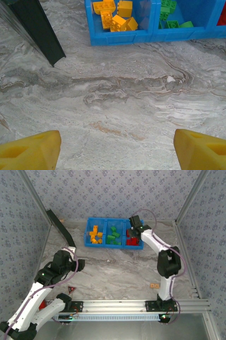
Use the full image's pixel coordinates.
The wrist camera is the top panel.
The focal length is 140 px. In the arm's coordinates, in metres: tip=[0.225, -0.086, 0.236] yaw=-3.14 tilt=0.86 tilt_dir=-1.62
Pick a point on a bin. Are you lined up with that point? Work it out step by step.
Bin: pixel (119, 37)
Going straight down, the gripper lands at: (110, 143)
Gap right in the image: about 0.017 m
Gap up in the image: about 0.236 m
Image right, in the arm's axes = (cos(yaw), sin(yaw)) = (cos(-3.14), sin(-3.14)) = (-1.000, -0.002)
Image up, in the arm's axes = (-sin(yaw), cos(yaw)) = (0.002, -1.000)
Move = gap right * image right + gap up * image up = 0.017 * (-1.000, -0.002) + 0.236 * (0.002, -1.000) = (-0.017, -0.236) m
Goal = tip + move = (0.225, -0.086) + (-0.017, -0.236) = (0.208, -0.322) m
Length of the move = sqrt((-0.017)^2 + (-0.236)^2) = 0.237 m
Lined up (within 0.02 m)? 0.237 >= 0.02, so no
